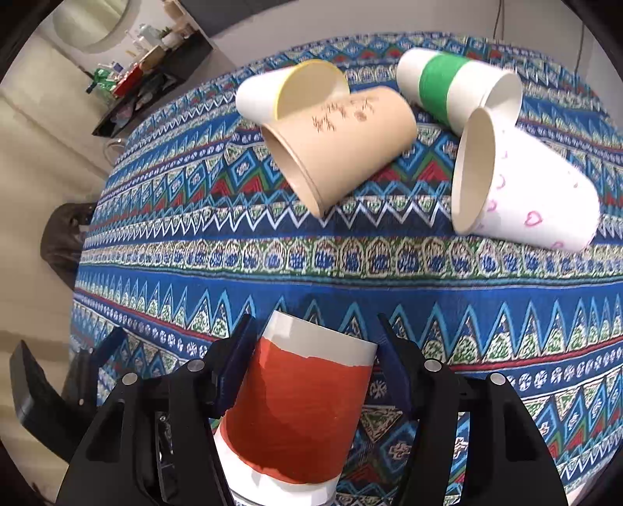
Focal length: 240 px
What distance separates the spot at pixel (412, 91) from the camera?
A. 143 mm
B. 234 mm
C. 54 mm
D. 88 mm
-> A. 143 mm
How far is the spot at pixel (493, 295) from where the picture was taken?
A. 481 mm
B. 234 mm
C. 113 mm
-> C. 113 mm
Check if the spot at pixel (278, 409) is closer to camera than the spot at pixel (189, 167).
A. No
B. Yes
-> B. Yes
Estimate how far from the lens the spot at pixel (153, 192) is.
A. 137 mm
B. 265 mm
C. 37 mm
D. 71 mm
-> B. 265 mm
From the camera, how far is the spot at pixel (272, 104)?
A. 140 mm
B. 498 mm
C. 264 mm
D. 941 mm
-> A. 140 mm
depth of the spot at pixel (333, 212)
A. 163 mm
B. 37 mm
C. 78 mm
D. 18 mm
-> A. 163 mm
How far apart are the spot at pixel (272, 104) and the spot at pixel (278, 409) in real space, point to point?
A. 177 mm
B. 111 mm
C. 281 mm
-> A. 177 mm
